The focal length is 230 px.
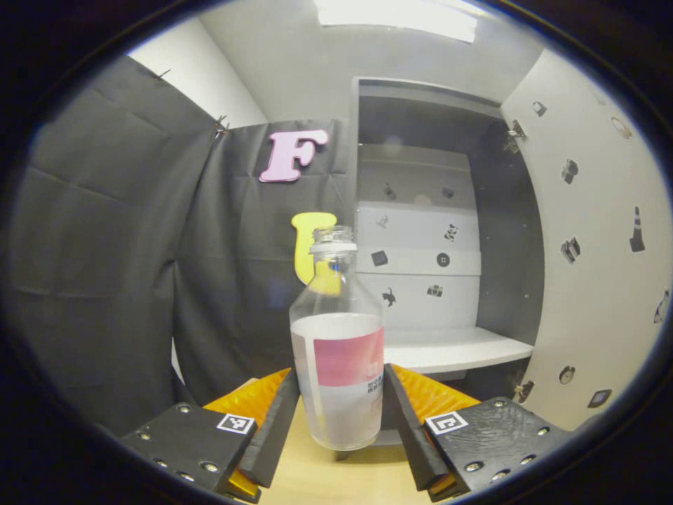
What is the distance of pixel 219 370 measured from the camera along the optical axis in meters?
0.816

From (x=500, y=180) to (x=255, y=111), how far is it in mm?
2872

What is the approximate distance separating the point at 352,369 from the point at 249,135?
4.401 feet

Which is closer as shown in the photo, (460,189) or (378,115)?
(378,115)

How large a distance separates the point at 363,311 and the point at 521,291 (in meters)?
0.478

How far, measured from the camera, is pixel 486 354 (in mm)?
320

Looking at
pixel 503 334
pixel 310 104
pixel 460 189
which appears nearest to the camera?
pixel 503 334

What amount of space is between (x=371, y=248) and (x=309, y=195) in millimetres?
456

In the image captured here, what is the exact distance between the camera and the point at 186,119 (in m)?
0.797

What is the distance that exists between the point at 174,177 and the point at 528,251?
1.348 meters

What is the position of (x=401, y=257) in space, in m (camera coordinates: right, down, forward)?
(0.189, 0.017, 0.633)

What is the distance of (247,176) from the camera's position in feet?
3.206

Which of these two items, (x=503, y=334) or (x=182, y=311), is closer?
(x=503, y=334)

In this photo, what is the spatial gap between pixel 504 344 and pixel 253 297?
873 mm

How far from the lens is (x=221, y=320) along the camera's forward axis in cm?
84.8

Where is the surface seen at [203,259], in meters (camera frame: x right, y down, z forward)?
(-0.597, 0.032, 0.881)

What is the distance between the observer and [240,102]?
1787 mm

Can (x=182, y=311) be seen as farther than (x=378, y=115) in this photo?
Yes

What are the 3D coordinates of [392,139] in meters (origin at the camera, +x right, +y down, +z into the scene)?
(0.188, -0.435, 0.652)

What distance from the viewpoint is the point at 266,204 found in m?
0.939

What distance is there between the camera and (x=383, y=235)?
654 millimetres

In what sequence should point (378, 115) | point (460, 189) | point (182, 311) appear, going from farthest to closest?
1. point (182, 311)
2. point (460, 189)
3. point (378, 115)

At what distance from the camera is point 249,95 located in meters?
1.919
